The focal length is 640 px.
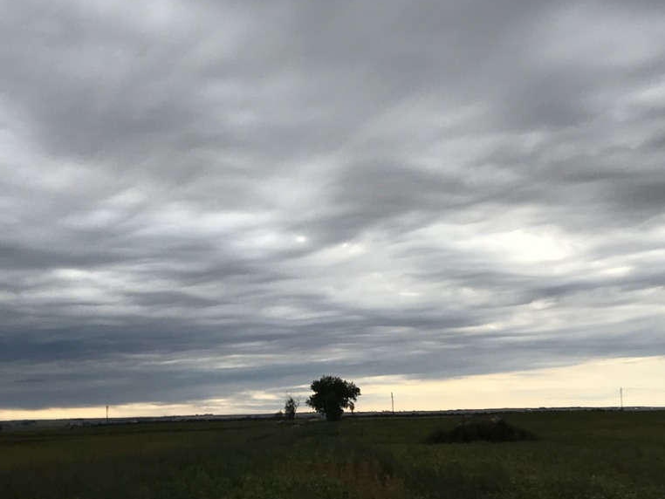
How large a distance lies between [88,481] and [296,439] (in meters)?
28.0

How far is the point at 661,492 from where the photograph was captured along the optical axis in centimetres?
2679

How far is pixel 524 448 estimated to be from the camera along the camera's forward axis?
49.7 metres

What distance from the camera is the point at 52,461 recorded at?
25.3 m

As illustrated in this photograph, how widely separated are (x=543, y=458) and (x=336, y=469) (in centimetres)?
1823

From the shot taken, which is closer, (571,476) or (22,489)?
(22,489)

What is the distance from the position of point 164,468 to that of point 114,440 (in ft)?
108

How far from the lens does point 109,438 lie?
63.6 meters

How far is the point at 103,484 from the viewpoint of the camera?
70.5ft

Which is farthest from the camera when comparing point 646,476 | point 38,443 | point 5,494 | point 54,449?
point 38,443

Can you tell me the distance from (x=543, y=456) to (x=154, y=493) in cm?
2831

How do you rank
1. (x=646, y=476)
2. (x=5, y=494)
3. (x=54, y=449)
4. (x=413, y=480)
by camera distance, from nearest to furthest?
(x=5, y=494) < (x=413, y=480) < (x=646, y=476) < (x=54, y=449)

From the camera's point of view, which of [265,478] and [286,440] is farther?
[286,440]

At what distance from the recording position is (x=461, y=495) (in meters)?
23.9

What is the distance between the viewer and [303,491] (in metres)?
23.0

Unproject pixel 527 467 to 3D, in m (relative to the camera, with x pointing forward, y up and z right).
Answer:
(33.43, -11.50, 10.28)

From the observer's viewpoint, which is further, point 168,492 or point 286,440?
point 286,440

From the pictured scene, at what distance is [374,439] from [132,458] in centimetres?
3494

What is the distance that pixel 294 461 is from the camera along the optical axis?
99.5 feet

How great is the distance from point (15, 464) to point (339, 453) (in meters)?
16.2

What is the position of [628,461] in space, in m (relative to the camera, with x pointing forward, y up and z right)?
(38.02, -12.72, 17.77)

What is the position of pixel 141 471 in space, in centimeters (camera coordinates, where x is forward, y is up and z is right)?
(2512, -879, -753)

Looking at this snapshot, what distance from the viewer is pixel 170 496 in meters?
22.0
